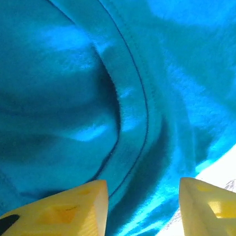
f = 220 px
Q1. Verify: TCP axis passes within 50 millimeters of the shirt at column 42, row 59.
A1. No

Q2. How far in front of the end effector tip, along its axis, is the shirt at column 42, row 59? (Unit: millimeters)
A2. Roughly 28 millimeters.

